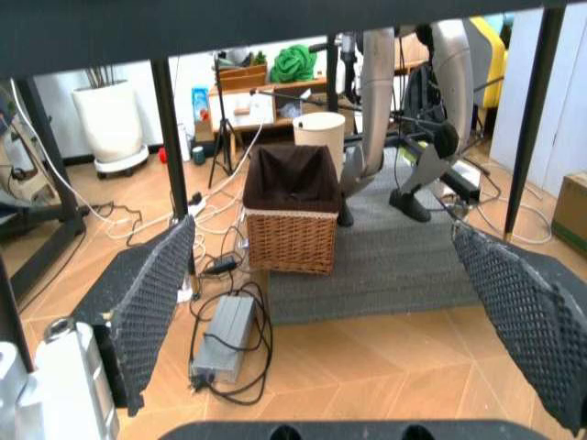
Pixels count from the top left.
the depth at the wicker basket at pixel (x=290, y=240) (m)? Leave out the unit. 1.012
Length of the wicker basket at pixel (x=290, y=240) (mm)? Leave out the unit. 291
